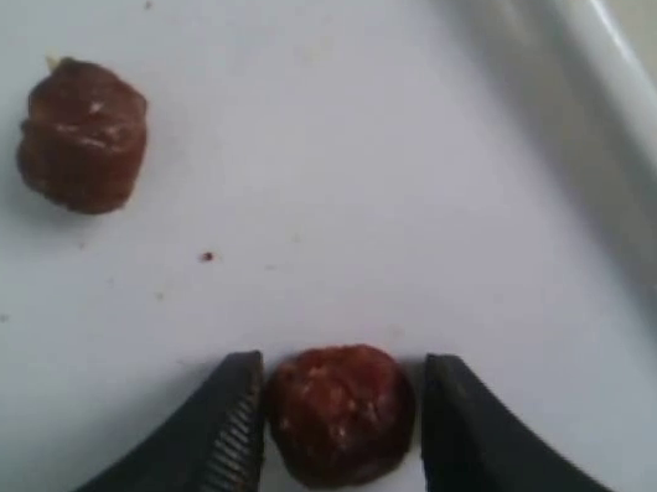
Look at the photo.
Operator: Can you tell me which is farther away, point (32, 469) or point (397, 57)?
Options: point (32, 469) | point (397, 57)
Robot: point (32, 469)
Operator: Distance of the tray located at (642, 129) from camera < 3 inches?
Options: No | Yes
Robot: No
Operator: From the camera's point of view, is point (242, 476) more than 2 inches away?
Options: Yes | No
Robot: Yes
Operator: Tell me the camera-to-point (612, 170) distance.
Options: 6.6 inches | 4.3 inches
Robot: 4.3 inches
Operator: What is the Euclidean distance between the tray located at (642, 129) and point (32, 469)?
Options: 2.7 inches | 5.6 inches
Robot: 5.6 inches
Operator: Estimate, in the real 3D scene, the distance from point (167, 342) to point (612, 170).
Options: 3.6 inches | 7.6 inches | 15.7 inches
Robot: 3.6 inches
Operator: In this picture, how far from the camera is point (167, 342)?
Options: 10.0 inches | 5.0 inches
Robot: 5.0 inches
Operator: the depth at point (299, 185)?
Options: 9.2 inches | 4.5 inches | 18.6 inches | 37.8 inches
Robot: 4.5 inches
